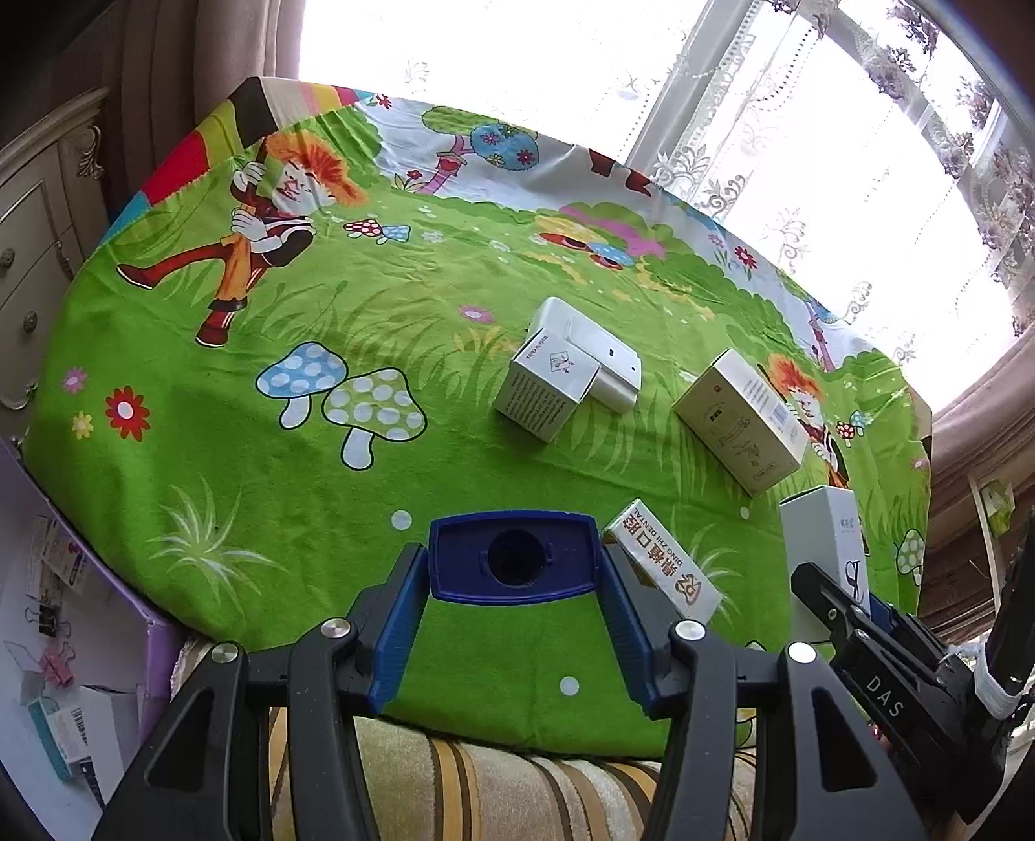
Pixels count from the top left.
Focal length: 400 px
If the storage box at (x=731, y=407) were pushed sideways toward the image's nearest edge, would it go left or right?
right
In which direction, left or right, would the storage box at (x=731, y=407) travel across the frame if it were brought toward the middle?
left
